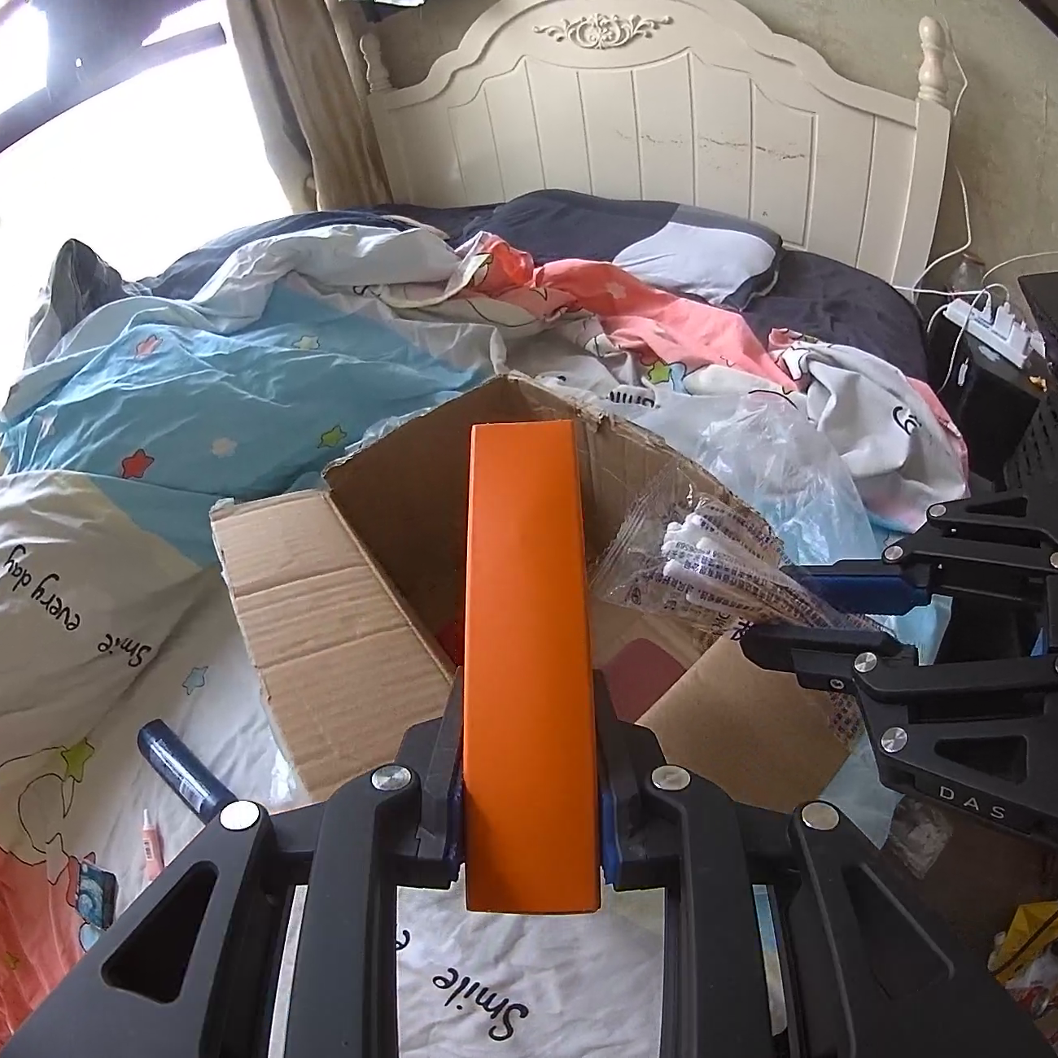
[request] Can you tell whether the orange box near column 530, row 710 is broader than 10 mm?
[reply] yes
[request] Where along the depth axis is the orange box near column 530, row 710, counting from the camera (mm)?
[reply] I'd say 83 mm.
